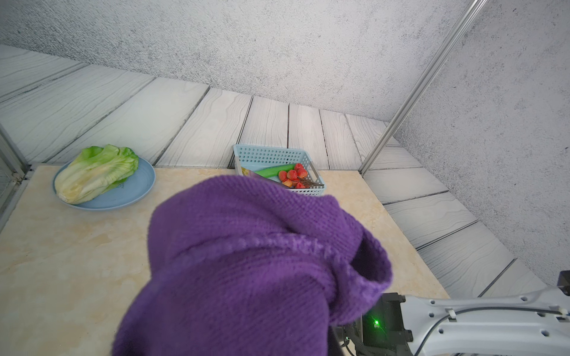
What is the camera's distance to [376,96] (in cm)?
78.2

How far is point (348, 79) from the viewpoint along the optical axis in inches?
27.16

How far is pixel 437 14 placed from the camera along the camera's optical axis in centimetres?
61.4

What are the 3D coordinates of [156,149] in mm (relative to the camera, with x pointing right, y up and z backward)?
(-385, 97, -574)

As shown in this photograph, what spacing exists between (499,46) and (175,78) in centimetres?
91.5

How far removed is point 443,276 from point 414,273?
0.488ft

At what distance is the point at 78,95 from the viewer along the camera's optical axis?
0.424 m

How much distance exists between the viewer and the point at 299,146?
79.4 centimetres

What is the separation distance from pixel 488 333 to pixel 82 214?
717mm

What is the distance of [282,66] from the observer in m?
0.577

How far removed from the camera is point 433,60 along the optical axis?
0.719m

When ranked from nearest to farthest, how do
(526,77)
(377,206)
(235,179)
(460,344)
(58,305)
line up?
(235,179) → (460,344) → (58,305) → (526,77) → (377,206)

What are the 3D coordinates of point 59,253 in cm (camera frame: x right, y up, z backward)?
(-44.5, -12.4, -38.4)

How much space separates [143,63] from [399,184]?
3.119ft

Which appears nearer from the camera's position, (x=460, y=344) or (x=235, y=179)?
(x=235, y=179)

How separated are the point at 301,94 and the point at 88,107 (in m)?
0.551

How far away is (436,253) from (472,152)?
1.167ft

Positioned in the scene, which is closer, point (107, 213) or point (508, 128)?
point (107, 213)

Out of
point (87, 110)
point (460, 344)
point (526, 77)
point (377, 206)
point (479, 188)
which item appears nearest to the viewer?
point (460, 344)

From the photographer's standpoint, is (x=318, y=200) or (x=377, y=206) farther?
(x=377, y=206)

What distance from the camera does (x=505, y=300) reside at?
22.4 centimetres

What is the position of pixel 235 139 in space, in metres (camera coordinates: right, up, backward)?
(-0.180, 0.140, -0.662)

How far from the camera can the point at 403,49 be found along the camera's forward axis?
0.665 m
